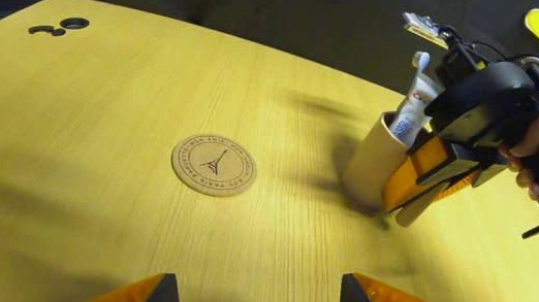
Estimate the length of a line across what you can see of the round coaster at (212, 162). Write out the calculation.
True span ≈ 8.6 cm
Edges: (172, 165), (254, 165)
Span in pixels = 254 - 172 = 82 px
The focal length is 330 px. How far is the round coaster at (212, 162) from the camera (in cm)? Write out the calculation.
Distance from the camera = focal length · true span / span in pixels = 330 · 8.6 / 82 = 34.6 cm
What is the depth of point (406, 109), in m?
0.31
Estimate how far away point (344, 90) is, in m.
0.58
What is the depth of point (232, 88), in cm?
46.3
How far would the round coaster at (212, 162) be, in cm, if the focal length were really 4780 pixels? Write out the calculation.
Distance from the camera = focal length · true span / span in pixels = 4780 · 8.6 / 82 = 501.3 cm
